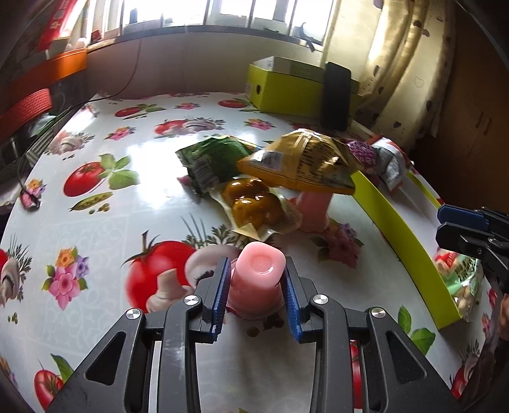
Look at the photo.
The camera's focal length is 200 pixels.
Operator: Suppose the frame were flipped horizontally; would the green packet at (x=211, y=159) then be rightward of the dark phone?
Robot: yes
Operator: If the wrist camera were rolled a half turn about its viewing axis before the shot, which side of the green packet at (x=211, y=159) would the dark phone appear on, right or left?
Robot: left
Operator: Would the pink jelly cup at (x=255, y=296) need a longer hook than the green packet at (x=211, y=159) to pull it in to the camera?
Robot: no
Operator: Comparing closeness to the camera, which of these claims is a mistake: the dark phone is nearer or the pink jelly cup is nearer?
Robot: the dark phone is nearer
